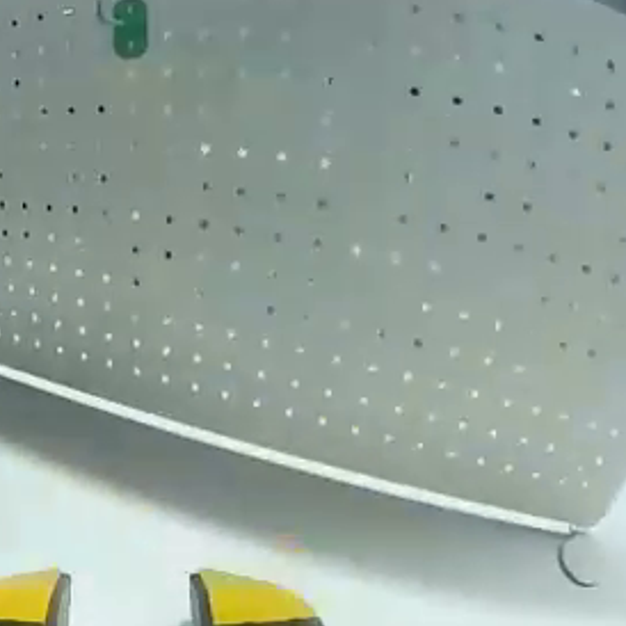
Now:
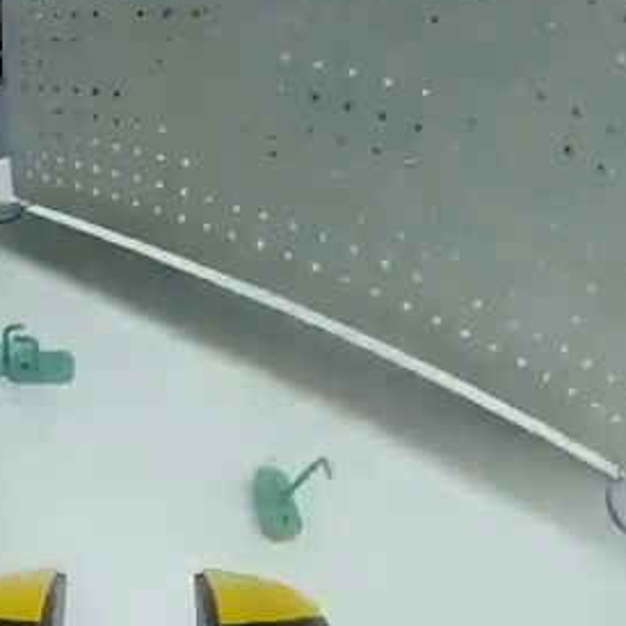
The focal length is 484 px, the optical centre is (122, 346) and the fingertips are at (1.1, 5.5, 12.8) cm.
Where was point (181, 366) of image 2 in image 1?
[95, 519]
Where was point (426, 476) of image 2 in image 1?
[363, 597]
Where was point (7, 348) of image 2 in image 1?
out of view
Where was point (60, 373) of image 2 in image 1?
out of view
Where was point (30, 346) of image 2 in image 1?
out of view
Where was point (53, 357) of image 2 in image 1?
out of view
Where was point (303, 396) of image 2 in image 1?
[224, 532]
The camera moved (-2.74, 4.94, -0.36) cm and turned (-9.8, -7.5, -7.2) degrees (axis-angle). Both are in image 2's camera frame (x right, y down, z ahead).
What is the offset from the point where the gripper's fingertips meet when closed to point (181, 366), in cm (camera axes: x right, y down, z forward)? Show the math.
Match in image 1: (95, 519)
Lens distortion: too large to triangulate
Depth by eye ≈ 33.7 cm
Right of the camera = (x − centre x) × depth ÷ focal length = (181 − 122) × 33.7 ÷ 484 = 4.1 cm
Down from the camera = (y − centre y) × depth ÷ focal length = (366 − 346) × 33.7 ÷ 484 = 1.4 cm
From the fingertips = (right, down, depth) − fingertips = (4.1, 1.4, 33.7) − (1.1, 5.5, 12.8) = (3.0, -4.1, 20.9) cm
Would closing now pinch that exact spot? no
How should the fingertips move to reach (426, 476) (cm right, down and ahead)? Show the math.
Match in image 1: (363, 597)
Lens distortion: too large to triangulate
Depth by eye ≈ 25.4 cm
Right of the camera ≈ 19.1 cm
Down from the camera ≈ 8.2 cm
From the fingertips = (right, down, depth) − fingertips = (19.1, 8.2, 25.4) − (1.1, 5.5, 12.8) = (18.0, 2.7, 12.6) cm
Would closing now pinch that exact spot? no
